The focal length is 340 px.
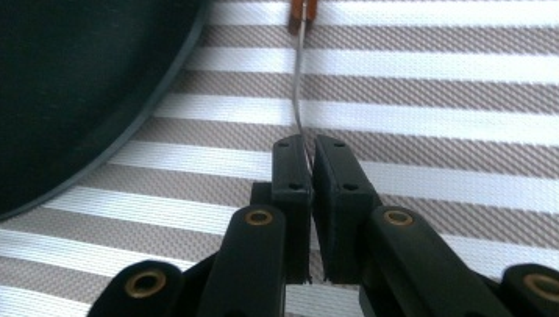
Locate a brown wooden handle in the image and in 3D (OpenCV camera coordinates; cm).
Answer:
(299, 11), at (0.8, -6.2, 14.1)

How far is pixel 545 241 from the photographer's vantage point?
0.111m

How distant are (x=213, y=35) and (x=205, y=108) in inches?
1.37

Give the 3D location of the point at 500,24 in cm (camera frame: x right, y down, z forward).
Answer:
(8.3, -5.1, 12.7)

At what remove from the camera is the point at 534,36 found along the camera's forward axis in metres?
0.124

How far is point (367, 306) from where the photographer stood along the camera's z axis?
7.4 centimetres

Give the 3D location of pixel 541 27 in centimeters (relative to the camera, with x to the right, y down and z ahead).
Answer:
(9.6, -4.8, 12.4)

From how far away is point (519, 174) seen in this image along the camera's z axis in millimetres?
116

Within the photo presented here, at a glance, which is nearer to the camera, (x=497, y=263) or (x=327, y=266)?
(x=327, y=266)

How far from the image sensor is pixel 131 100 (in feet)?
0.423

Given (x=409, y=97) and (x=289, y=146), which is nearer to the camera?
(x=289, y=146)

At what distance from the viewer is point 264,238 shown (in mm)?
65

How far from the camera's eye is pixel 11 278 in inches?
5.67

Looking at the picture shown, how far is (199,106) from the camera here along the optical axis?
5.66 inches

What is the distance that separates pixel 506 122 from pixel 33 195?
0.170m

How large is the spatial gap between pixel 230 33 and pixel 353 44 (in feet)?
0.177

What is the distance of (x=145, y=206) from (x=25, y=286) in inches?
2.46
